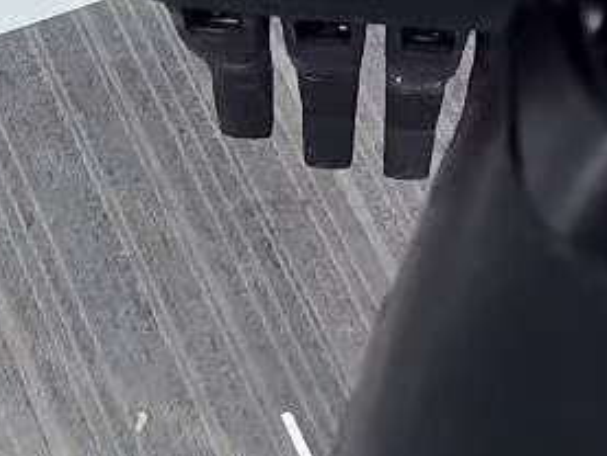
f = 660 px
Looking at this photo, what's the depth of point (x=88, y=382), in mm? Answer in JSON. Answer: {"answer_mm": 646}
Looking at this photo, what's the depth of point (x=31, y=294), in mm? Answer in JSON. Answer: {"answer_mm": 663}
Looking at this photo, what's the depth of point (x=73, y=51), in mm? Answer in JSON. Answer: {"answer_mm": 710}
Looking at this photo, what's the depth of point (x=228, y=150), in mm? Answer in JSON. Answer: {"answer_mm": 685}
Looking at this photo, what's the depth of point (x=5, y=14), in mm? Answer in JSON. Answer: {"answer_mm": 704}
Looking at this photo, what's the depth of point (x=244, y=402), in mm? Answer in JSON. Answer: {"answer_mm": 637}
